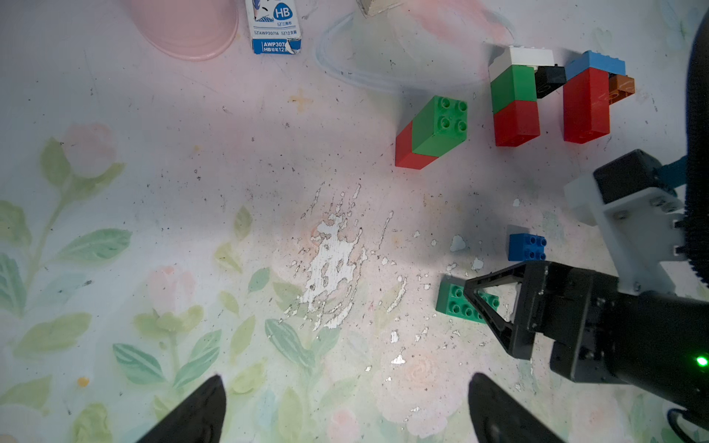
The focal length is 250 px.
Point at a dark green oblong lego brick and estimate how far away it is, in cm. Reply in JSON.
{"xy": [439, 131], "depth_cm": 21.2}
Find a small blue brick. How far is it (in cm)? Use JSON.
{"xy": [528, 245], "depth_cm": 29.3}
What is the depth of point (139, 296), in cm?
22.0
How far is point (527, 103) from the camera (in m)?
0.288
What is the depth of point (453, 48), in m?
0.305
